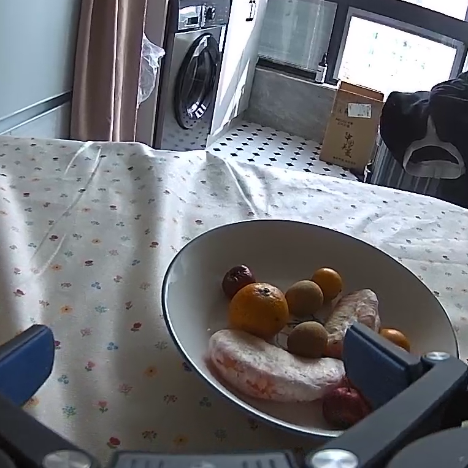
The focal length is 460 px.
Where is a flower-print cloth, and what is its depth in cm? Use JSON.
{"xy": [3, 235], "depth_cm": 34.0}
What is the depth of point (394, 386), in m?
0.102
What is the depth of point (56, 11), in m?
1.002
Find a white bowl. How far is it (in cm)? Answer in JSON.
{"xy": [283, 252], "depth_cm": 36.0}
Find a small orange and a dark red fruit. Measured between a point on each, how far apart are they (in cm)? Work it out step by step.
Small orange: at (259, 308), depth ≈ 28.7 cm
Dark red fruit: at (344, 407), depth ≈ 23.8 cm
Difference in the image plane ≈ 6.9 cm
Depth difference = 28.7 − 23.8 = 4.9 cm
Distance = √(difference in the image plane² + depth difference²) = √(6.9² + 4.9²) = 8.5 cm
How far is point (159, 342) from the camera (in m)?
0.282
